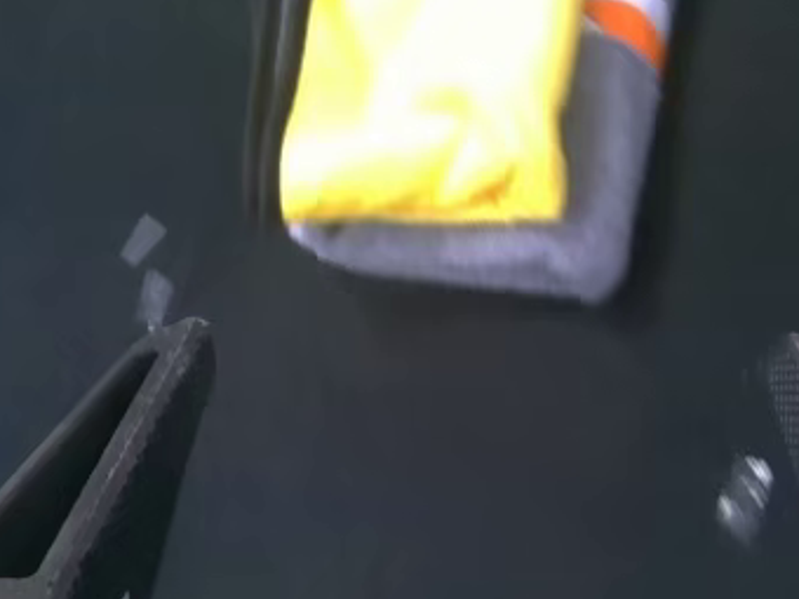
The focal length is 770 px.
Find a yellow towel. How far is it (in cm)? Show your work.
Position in the image: (421, 135)
Edge pixels: (298, 85), (564, 90)
Size in pixels = √((564 − 298)² + (90 − 85)²) = 266 px
Actual size ≈ 11.2 cm
Distance = focal length × actual size ÷ size in pixels = 770 × 11.2 ÷ 266 = 32.4 cm
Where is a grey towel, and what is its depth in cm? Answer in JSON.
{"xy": [562, 259], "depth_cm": 32.9}
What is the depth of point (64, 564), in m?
0.08
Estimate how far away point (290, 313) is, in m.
0.40
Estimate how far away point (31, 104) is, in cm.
47.5
